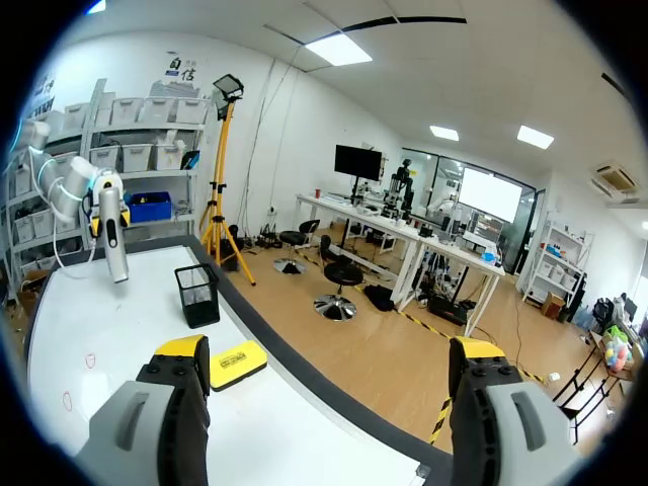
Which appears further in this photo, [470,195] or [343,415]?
[470,195]

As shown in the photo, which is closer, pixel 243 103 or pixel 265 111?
pixel 243 103

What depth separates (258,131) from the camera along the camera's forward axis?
2.360 m

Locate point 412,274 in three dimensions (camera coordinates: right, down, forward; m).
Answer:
(0.781, 0.253, 1.890)

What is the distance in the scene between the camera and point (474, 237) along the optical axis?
166.2cm

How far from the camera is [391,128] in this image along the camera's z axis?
4.581 m

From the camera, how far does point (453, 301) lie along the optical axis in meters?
2.017

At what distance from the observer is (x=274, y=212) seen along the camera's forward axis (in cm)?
304.7

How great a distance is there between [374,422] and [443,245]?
167.4 centimetres

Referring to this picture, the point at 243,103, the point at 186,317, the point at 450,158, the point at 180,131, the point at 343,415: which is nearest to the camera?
the point at 343,415

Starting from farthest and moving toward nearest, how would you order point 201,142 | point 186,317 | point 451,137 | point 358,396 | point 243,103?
1. point 451,137
2. point 243,103
3. point 201,142
4. point 358,396
5. point 186,317

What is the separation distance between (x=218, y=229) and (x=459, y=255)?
2023mm

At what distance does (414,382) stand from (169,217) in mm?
2278

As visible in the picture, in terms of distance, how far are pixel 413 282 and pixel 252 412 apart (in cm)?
241.6

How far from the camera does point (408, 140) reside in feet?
16.819

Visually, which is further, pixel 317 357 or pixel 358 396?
pixel 317 357

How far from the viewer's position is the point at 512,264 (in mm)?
3975

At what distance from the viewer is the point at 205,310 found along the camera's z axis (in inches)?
13.75

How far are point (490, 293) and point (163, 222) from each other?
9.088ft

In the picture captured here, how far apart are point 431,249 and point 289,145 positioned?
238.8 centimetres

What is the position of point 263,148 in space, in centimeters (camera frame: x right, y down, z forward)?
(-87.0, -131.9, 251.9)

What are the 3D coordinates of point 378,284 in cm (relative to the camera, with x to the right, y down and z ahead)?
(56.5, 41.8, 241.0)

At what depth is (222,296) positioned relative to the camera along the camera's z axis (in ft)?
1.505
